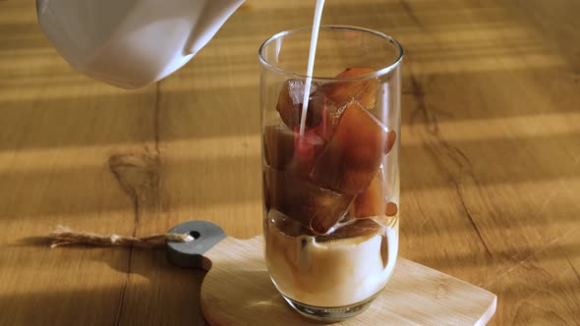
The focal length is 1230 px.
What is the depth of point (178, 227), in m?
0.720
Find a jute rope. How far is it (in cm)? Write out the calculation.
Location: (112, 239)
Edges: (50, 238), (193, 240)
Size in the image = √((193 − 50)² + (240 − 238)²) = 143 px
Physical size ≈ 8.4 cm
Depth = focal length × physical size / size in the image = 1230 × 8.4 / 143 = 72.3 cm
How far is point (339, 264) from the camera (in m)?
0.614
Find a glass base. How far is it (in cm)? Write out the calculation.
Location: (329, 310)
Edges: (290, 305), (370, 305)
Size in the image = 370 − 290 = 80 px
Physical size ≈ 4.1 cm
Depth = focal length × physical size / size in the image = 1230 × 4.1 / 80 = 63.0 cm
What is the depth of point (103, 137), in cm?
84.6
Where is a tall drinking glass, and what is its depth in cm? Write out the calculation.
Location: (330, 167)
Edges: (330, 320), (333, 26)
Size in the image = √((333 − 330)² + (320 − 26)²) = 294 px
Physical size ≈ 14.6 cm
Depth = focal length × physical size / size in the image = 1230 × 14.6 / 294 = 61.1 cm
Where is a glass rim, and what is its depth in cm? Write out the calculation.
Location: (332, 27)
Edges: (258, 52), (403, 53)
Size in the image = √((403 − 258)² + (53 − 52)²) = 145 px
Physical size ≈ 7.0 cm
Depth = focal length × physical size / size in the image = 1230 × 7.0 / 145 = 59.4 cm
